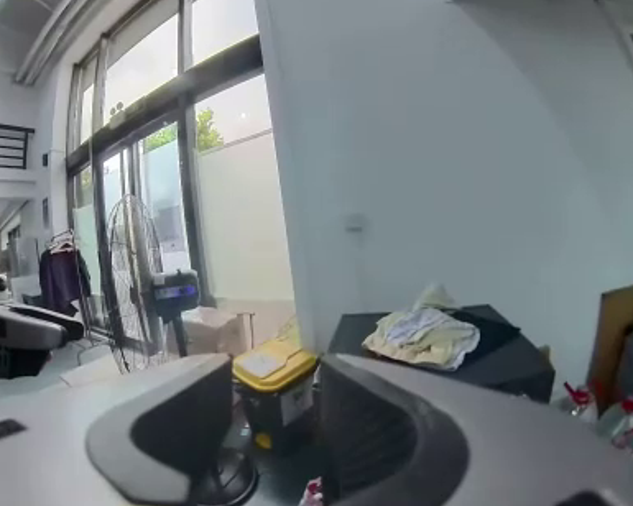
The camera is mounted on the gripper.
From the viewpoint, the spot at pixel (99, 76) is farther than the yellow-lidded bin seen at (273, 386) by approximately one hundred one centimetres.
The depth of the spot at pixel (355, 128) is one hundred twenty centimetres.
Out of the spot at pixel (161, 184) and the spot at pixel (81, 234), the one further from the camera is the spot at pixel (81, 234).
